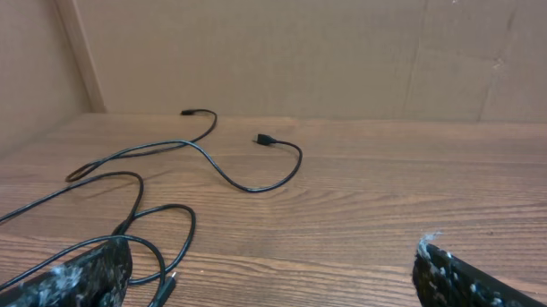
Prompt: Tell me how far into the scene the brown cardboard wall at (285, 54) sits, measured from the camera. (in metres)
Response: 0.571 metres

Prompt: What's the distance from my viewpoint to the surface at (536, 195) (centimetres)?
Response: 36.9 centimetres

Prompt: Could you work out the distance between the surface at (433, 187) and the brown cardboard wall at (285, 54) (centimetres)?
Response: 35.8 centimetres

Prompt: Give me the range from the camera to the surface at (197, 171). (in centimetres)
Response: 45.8 centimetres

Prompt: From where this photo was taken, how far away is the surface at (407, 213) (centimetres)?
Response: 35.3 centimetres

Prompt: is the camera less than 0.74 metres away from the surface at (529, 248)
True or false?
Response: True

